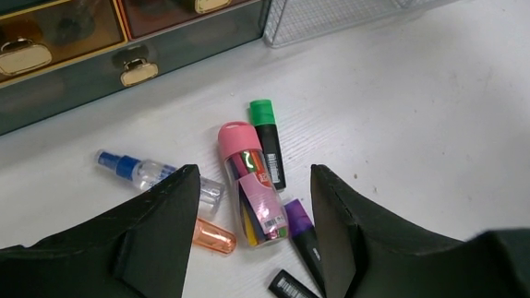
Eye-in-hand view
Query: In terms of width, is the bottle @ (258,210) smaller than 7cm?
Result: Yes
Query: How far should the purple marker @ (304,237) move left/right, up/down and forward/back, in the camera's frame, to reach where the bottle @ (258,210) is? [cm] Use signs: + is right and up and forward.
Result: [-4.5, 3.2, -2.4]
